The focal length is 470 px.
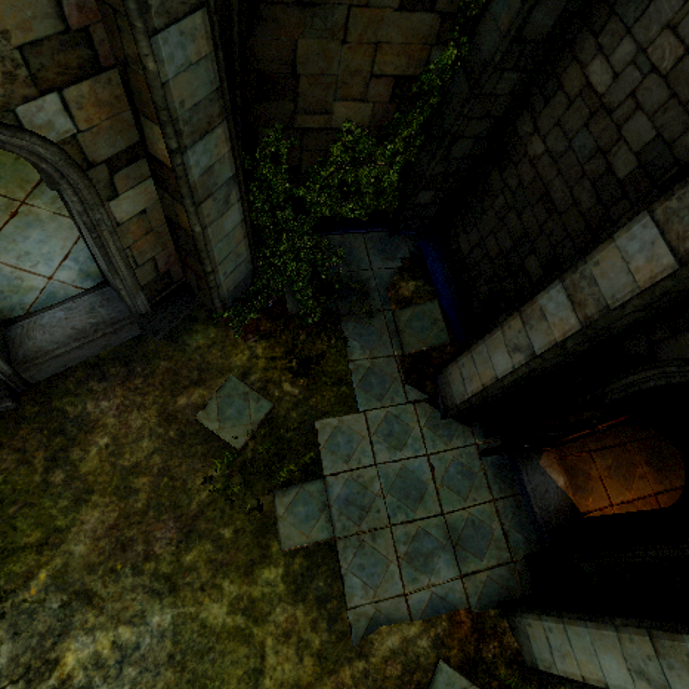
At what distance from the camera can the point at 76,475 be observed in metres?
6.55

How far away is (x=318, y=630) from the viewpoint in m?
6.23

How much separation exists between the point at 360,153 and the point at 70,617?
7002mm

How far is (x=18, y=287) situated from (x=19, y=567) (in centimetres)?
384

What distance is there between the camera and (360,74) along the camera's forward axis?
6.07 metres

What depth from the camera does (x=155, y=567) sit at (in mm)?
6284

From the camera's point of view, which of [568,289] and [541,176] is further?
[541,176]

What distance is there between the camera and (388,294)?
8.08 m

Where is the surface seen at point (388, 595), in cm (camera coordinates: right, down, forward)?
(57, 317, 642)

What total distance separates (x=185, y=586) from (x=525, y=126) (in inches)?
290

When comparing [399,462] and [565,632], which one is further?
[399,462]

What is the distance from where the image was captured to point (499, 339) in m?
5.92

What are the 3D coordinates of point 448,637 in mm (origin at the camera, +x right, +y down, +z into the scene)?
(1316, 3619, 6277)

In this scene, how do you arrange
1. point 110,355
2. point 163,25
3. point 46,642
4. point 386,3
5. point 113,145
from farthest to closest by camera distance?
point 110,355
point 46,642
point 386,3
point 113,145
point 163,25

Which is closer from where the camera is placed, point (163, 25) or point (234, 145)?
point (163, 25)

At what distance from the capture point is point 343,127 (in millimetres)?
6497

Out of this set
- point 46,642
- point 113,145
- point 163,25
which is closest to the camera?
point 163,25

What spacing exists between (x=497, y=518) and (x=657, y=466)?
292 centimetres

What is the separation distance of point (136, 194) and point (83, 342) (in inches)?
100

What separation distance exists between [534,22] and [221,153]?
387 centimetres

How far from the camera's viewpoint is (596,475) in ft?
24.3

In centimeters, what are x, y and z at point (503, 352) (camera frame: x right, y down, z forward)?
(199, 7, 587)

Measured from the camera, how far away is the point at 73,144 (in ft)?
14.4
